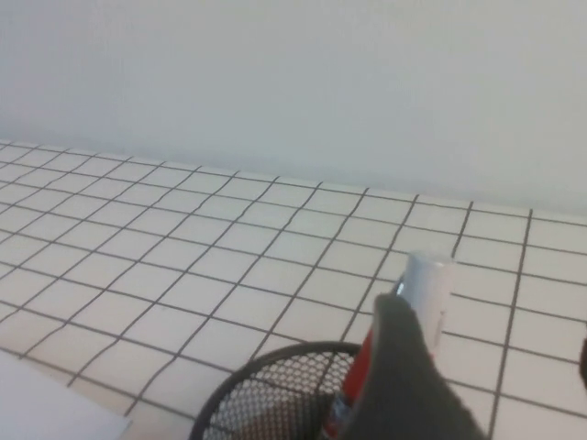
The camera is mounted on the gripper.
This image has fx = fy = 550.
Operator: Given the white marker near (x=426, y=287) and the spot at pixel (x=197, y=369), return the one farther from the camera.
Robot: The spot at pixel (x=197, y=369)
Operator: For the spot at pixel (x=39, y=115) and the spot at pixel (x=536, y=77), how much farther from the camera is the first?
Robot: Roughly 27.7 centimetres
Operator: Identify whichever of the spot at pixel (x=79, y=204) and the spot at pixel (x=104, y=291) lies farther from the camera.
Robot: The spot at pixel (x=79, y=204)
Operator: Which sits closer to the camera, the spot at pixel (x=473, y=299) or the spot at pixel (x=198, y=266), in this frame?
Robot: The spot at pixel (x=473, y=299)
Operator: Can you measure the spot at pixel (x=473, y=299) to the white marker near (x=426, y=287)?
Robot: Roughly 23.8 centimetres
